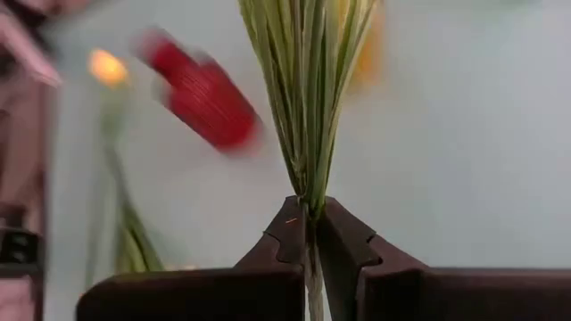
Could you tell me how far apart the point at (413, 236) and the point at (277, 160) really are?
14.3cm.

how far away is the point at (441, 31) from the point at (542, 174)
16.4cm.

What's the distance between the point at (188, 289) and the point at (29, 140)?
54.9cm.

How much extra depth does the point at (29, 140) have over the point at (441, 31)?
13.7cm.

Does the point at (188, 289) or the point at (542, 174) sit farther from the camera?
The point at (542, 174).

the camera and the point at (305, 110) less than 4.3cm apart? Yes or no?
No.

Depth estimate for the point at (277, 160), please.
29.5cm.

